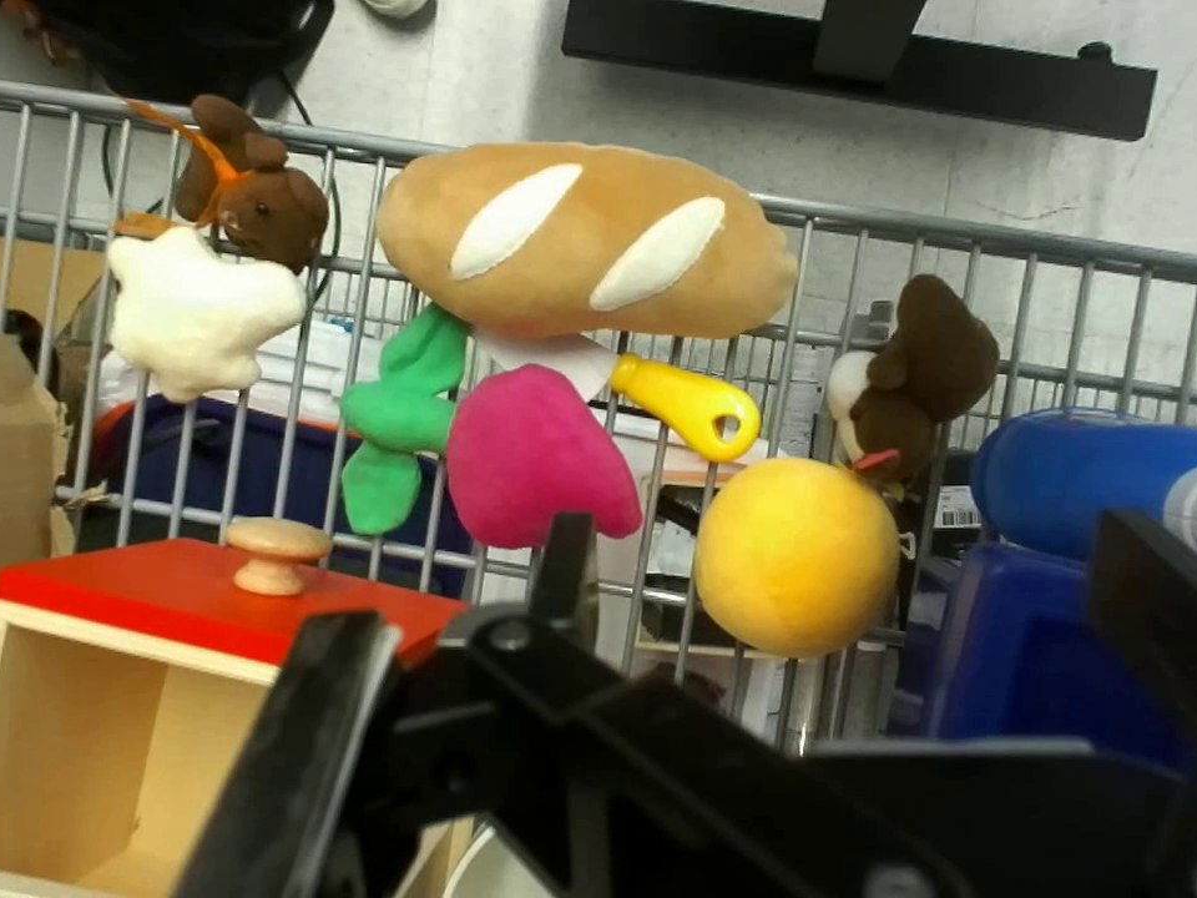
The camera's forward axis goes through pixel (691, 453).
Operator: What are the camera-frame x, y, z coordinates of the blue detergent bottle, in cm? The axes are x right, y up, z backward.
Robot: [11.1, -0.9, -25.2]
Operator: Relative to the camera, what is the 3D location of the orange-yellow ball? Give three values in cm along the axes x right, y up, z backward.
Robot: [3.5, -3.4, -28.2]
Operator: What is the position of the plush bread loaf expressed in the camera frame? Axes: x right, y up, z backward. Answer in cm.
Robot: [-3.0, 6.5, -28.2]
